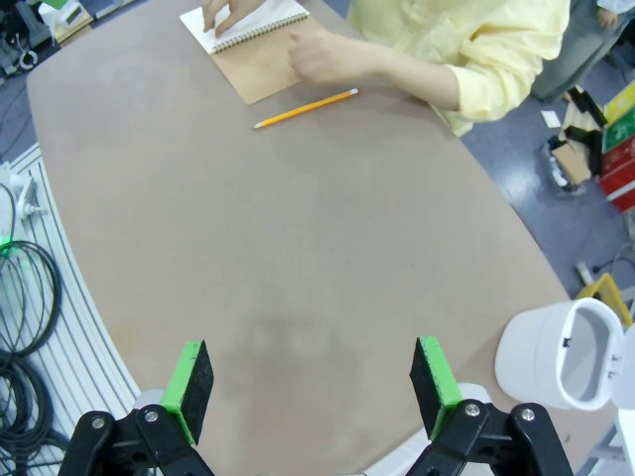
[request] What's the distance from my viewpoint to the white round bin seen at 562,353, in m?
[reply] 0.326 m.
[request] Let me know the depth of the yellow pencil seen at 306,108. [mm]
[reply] 516 mm.
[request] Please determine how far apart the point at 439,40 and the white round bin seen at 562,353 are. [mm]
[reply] 514 mm.
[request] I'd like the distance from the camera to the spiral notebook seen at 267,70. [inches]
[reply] 21.1 in.
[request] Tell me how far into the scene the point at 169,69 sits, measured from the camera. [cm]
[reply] 52.2 cm.
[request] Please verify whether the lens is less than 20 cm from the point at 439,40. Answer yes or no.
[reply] No.
